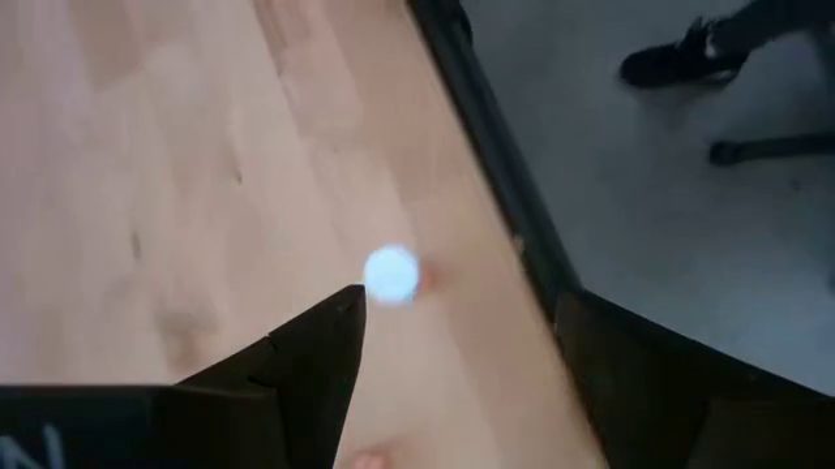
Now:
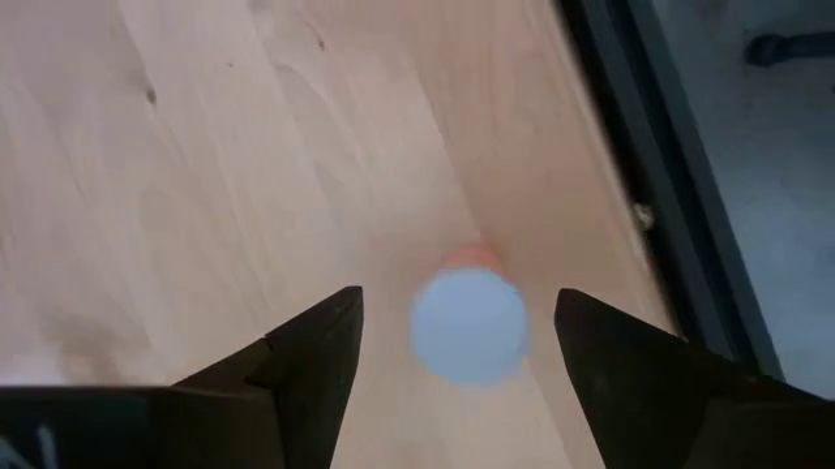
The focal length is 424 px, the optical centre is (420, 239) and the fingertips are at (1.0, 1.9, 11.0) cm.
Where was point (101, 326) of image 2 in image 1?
[189, 316]
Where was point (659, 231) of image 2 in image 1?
[526, 252]
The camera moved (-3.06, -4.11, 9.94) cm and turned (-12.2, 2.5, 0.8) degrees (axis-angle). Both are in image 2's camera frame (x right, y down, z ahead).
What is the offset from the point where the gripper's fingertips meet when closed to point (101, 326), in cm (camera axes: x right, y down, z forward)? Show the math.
Match in image 1: (189, 316)
Lens distortion: small
Corrected for the turn = (189, 316) rotated by (12.2, -2.5, -0.8) degrees = (169, 229)
Shift in y = 229 − 326 = -97 px
Pixels from centre = 229 − 239 = -10 px
Depth = (focal length × move down − pixels from centre × move ahead) / shift = (424 × (-4.11) − (-10) × 9.94) / (-97) = (-1742.64 − (-99.4)) / (-97) = -1643.24 / (-97) = 16.9 cm
Right of the camera ≈ -12.9 cm
Down from the camera ≈ 3.5 cm
From the fingertips = (right, down, depth) − fingertips = (-12.9, 3.5, 16.9) − (1.0, 1.9, 11.0) = (-13.9, 1.6, 5.9) cm
Would closing now pinch that exact spot? no
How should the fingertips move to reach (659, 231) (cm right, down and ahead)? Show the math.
Match in image 1: (526, 252)
Lens distortion: small
Corrected for the turn = (526, 252) rotated by (12.2, -2.5, -0.8) degrees = (508, 160)
Shift in x = 508 − 659 = -151 px
Pixels from centre = 508 − 420 = 88 px
Depth = (focal length × move right − pixels from centre × move ahead) / shift = (424 × (-3.06) − 88 × 9.94) / (-151) = (-1297.44 − 874.72) / (-151) = -2172.16 / (-151) = 14.4 cm
Right of the camera = (x − centre x) × depth / focal length = (659 − 420) × 14.4 / 424 = 8.1 cm
Down from the camera = (y − centre y) × depth / focal length = (231 − 239) × 14.4 / 424 = -0.3 cm
From the fingertips = (right, down, depth) − fingertips = (8.1, -0.3, 14.4) − (1.0, 1.9, 11.0) = (7.1, -2.2, 3.4) cm
Would closing now pinch that exact spot? no
